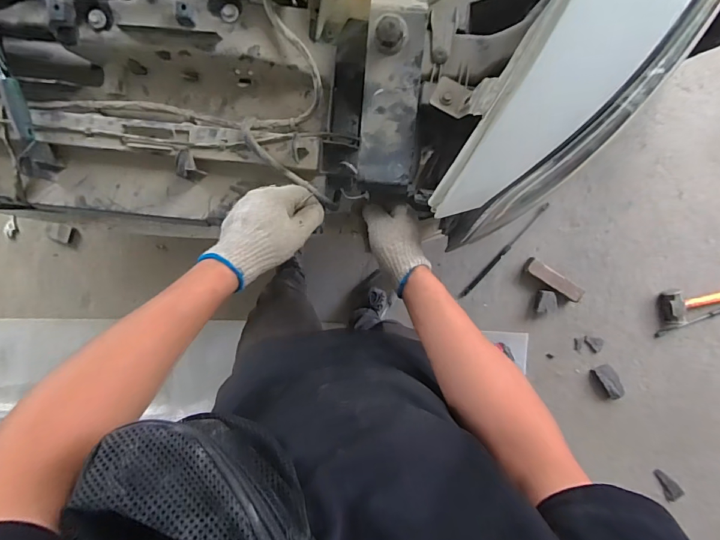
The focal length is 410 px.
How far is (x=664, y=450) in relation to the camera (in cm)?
143.7

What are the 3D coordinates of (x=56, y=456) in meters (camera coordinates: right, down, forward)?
(-0.207, 0.127, 0.279)

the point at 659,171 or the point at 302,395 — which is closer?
the point at 302,395

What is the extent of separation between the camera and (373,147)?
17.98 inches

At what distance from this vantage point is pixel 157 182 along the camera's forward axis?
509 millimetres

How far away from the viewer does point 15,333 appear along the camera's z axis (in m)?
1.41

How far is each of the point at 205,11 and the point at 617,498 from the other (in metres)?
0.60

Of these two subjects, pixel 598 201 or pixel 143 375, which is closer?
pixel 143 375

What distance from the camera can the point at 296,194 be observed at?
0.45m

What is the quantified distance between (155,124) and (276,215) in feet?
0.65

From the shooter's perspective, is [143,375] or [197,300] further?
[197,300]

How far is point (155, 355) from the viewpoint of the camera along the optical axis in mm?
345

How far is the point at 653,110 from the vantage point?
1257mm

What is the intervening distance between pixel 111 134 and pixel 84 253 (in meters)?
1.07

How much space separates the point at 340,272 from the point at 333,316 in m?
0.15

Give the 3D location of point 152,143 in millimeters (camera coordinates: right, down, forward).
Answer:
(-247, -151, 490)

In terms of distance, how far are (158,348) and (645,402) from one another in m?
1.65

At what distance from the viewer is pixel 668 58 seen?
435mm

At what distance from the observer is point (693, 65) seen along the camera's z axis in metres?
1.24

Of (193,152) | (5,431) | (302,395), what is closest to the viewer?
(5,431)

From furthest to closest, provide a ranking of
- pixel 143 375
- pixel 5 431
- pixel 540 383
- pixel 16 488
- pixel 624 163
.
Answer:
pixel 540 383 > pixel 624 163 > pixel 143 375 > pixel 5 431 > pixel 16 488

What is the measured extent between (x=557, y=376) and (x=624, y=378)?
0.24 metres

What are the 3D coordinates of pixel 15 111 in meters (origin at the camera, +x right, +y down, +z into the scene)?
(-0.392, -0.180, 0.466)
